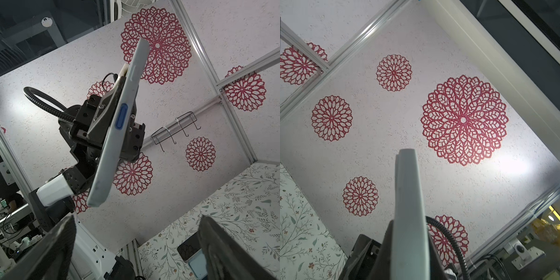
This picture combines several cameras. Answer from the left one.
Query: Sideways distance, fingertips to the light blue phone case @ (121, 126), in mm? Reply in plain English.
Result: The left-right offset of the light blue phone case @ (121, 126) with respect to the end effector is 10 mm left.
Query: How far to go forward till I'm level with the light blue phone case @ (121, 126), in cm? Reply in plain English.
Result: Along the gripper's pointing direction, the light blue phone case @ (121, 126) lies ahead of the fingertips by 3.8 cm.
